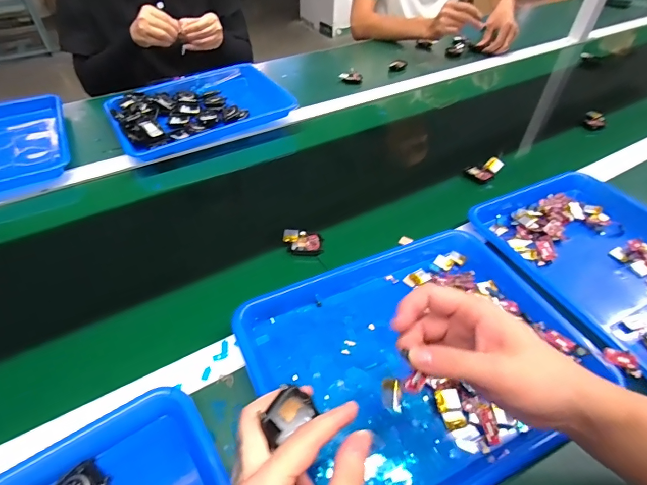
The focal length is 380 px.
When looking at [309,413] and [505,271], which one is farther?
[505,271]

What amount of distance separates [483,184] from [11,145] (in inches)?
33.62

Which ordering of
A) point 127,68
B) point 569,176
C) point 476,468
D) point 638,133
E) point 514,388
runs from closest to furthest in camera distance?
point 514,388
point 476,468
point 569,176
point 127,68
point 638,133

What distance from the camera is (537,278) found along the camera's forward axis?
0.48 meters

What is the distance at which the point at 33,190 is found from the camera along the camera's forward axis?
57.4 centimetres

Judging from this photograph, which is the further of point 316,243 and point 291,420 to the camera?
point 316,243

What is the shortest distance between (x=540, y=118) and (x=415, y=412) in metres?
1.25

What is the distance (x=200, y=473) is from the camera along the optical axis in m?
0.32

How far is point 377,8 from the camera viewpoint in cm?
118.5

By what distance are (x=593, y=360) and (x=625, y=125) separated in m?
1.08

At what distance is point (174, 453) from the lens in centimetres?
33.2

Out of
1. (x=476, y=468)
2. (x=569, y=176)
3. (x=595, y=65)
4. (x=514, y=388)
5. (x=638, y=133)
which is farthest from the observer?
(x=638, y=133)

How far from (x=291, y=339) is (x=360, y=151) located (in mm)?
1107

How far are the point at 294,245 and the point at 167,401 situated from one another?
24.9 centimetres

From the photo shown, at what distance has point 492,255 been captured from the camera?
1.586ft

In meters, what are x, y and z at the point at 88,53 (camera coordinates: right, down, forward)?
(-0.542, -0.434, 0.849)

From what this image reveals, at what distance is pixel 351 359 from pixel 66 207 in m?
0.52

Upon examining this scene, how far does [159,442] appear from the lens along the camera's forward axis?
33.5 centimetres

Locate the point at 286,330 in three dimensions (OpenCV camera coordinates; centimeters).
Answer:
(-4.3, 9.8, 42.2)

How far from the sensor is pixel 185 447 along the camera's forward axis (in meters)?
0.33

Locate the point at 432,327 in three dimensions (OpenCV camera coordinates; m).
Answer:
(0.086, 0.068, 0.312)

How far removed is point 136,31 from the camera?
769 mm

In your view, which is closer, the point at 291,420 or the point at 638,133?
the point at 291,420
